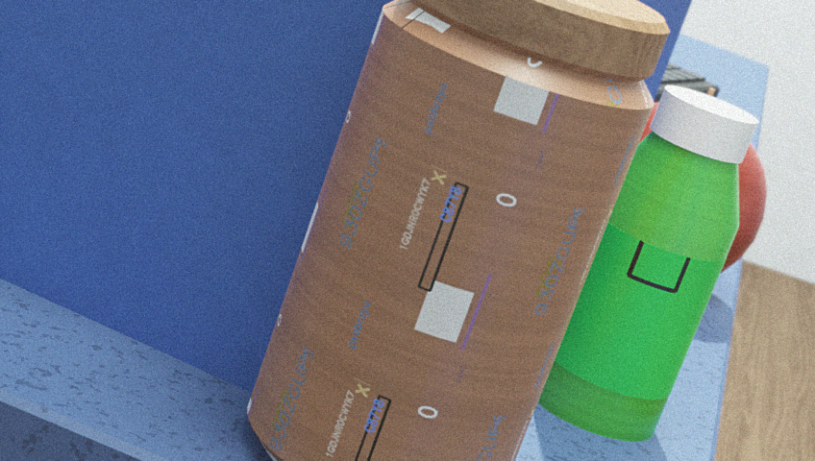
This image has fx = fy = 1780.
Q1. From the camera, how far is the bottle located at 653,270?
A1. 53.4 centimeters

Q2. Tell me which of pixel 325,103 and pixel 650,1 sits nearer to the lens.
A2. pixel 325,103

Q3. For pixel 27,80 and pixel 517,271, whose distance to the camera is larger?
A3. pixel 27,80

Q4. Is pixel 420,369 less than 27 centimeters from the camera? Return a boolean.
A4. false

